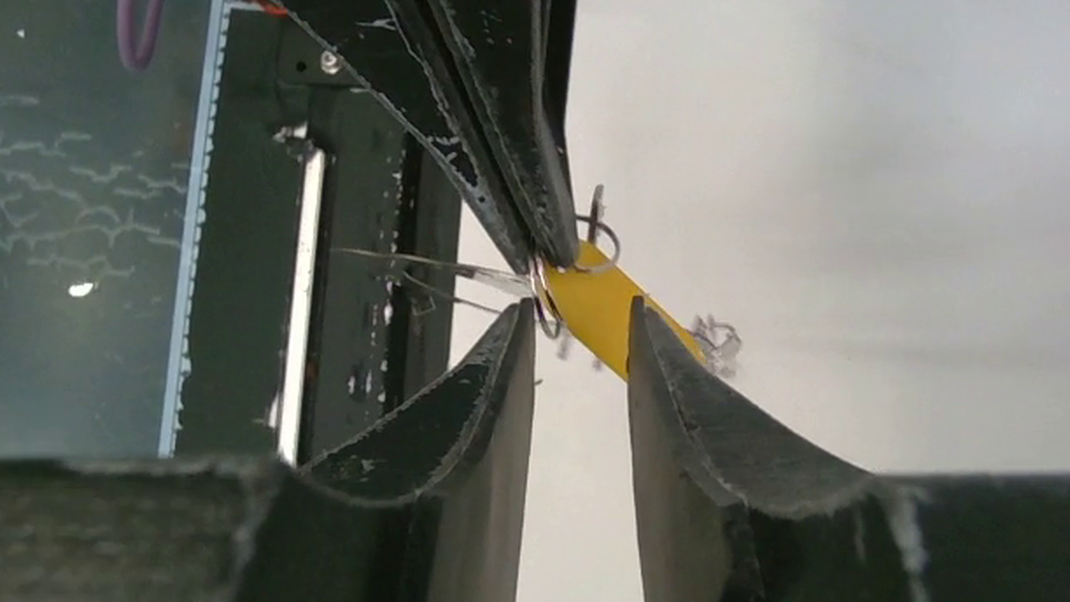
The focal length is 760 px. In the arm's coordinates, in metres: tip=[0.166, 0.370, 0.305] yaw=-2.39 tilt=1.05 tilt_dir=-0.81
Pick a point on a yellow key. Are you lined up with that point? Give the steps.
Yellow key: at (594, 296)
Spot straight below the gripper: (580, 322)
Gap right in the picture ≈ 0.003 m
Gap up in the picture ≈ 0.005 m
Picture right, in the arm's axes = (cos(yaw), sin(yaw)) = (cos(-2.39), sin(-2.39)) = (-0.731, -0.683)
Picture up, in the arm's axes = (-sin(yaw), cos(yaw)) = (0.683, -0.731)
Move = gap right · picture right + gap up · picture up = 0.003 · (-0.731, -0.683) + 0.005 · (0.683, -0.731) = (0.001, -0.006) m
New position = tip + move = (0.166, 0.370) + (0.001, -0.006) = (0.167, 0.364) m
Length of the move = √(0.001² + (-0.006)²) = 0.006 m
Lined up (within 0.02 m)? 0.006 < 0.02, so yes
